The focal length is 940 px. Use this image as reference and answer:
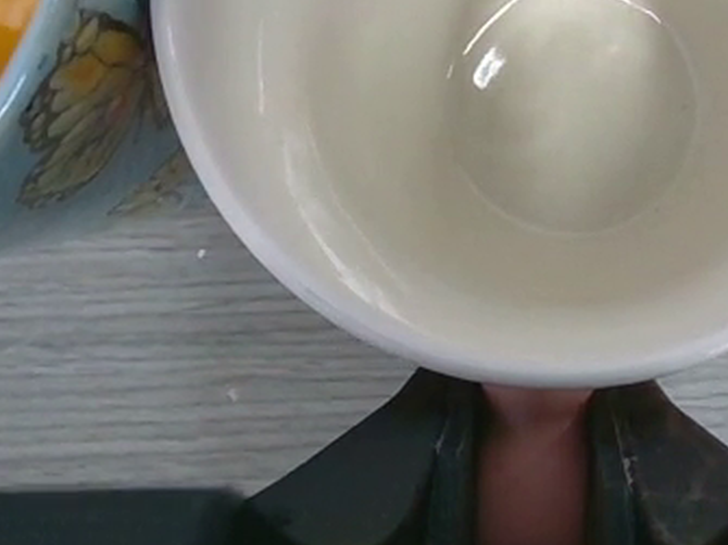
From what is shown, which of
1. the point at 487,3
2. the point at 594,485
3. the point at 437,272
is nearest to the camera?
the point at 594,485

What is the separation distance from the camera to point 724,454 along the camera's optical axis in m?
0.09

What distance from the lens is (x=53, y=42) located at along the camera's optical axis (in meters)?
0.09

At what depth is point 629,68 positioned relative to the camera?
0.14 m

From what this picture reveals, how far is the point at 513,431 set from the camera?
0.352 feet

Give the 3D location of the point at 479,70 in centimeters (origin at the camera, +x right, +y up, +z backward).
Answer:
(1.7, 3.0, -13.8)

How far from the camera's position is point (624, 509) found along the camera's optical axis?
0.08m

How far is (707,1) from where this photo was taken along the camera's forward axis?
123 millimetres

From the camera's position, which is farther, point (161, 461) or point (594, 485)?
point (161, 461)

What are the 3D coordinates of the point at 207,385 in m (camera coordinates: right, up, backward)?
(-0.031, -0.024, -0.208)

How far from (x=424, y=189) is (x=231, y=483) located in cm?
10.6

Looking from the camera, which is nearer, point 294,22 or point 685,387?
point 294,22

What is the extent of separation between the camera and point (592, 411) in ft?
0.34

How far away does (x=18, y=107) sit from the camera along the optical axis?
90 mm

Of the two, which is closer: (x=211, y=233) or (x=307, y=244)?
(x=307, y=244)

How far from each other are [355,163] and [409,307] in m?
0.02

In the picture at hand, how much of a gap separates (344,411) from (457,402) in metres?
0.10

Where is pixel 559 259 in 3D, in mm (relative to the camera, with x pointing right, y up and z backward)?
(28, 2, -130)

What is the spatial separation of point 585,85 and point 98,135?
0.07 metres

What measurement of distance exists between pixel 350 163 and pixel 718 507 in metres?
0.06

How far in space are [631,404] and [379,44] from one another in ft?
0.18

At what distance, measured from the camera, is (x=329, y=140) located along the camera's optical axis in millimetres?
110

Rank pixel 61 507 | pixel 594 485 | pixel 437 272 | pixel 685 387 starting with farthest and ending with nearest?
1. pixel 685 387
2. pixel 437 272
3. pixel 594 485
4. pixel 61 507
